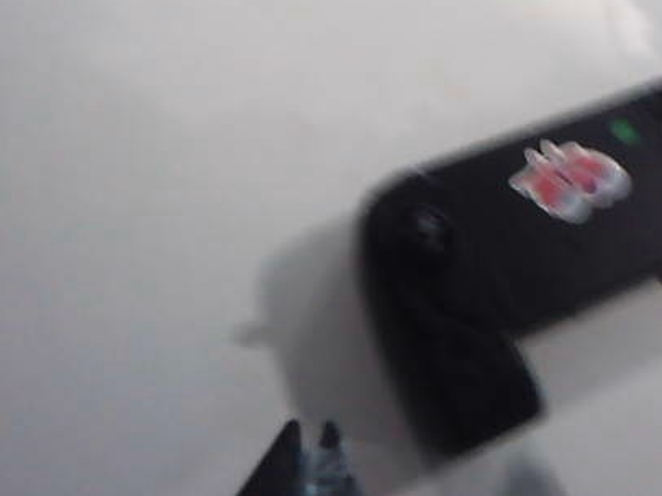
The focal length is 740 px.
Q: Estimate the left/right move needed to align the gripper with the controller at (498, 239).
A: 0.057 meters right.
Q: Does the TCP fall short of the controller at (498, 239) after 0.3 meters along its heading?
A: No.
